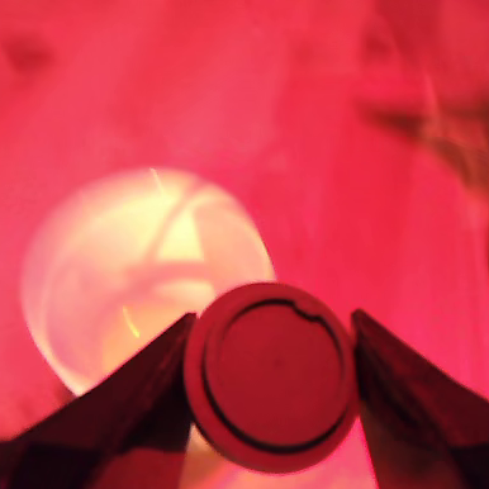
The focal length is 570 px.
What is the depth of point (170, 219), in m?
0.227
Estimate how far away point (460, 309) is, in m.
0.276
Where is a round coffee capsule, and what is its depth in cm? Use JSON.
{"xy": [271, 387], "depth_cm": 11.0}
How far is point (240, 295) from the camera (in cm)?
11.8
